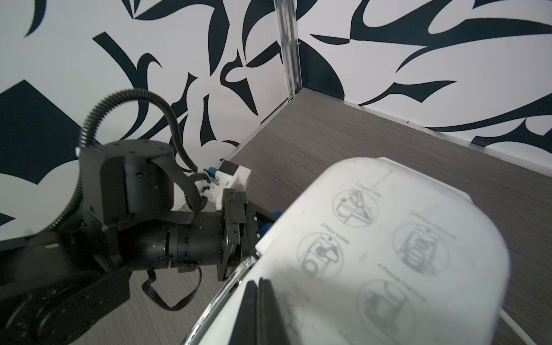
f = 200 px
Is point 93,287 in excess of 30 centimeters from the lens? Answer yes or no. no
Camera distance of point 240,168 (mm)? 302 millimeters
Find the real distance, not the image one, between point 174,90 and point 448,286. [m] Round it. 0.44 meters
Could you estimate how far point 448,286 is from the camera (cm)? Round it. 9 centimeters
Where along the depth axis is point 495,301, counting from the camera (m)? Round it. 0.09 meters
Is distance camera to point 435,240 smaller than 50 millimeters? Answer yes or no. no
